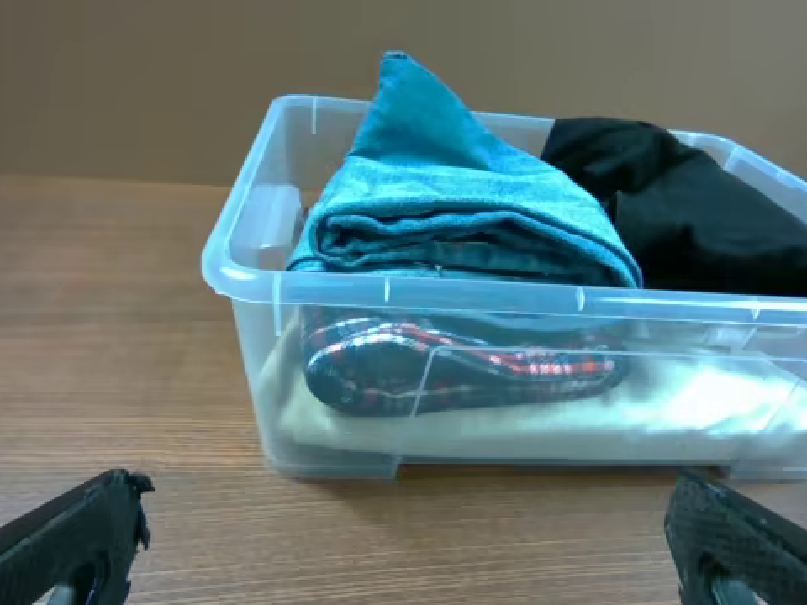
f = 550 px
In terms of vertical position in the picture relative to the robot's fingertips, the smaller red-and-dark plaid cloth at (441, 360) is further up.
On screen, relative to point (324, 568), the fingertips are higher.
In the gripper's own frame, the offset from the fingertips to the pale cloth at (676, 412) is 14.3 cm to the right, 10.6 cm down and 16.4 cm forward.
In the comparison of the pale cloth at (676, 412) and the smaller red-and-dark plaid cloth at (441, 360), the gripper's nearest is the smaller red-and-dark plaid cloth.
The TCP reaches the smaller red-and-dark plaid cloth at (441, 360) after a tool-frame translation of 1.5 cm to the right, 5.7 cm down and 13.6 cm forward.
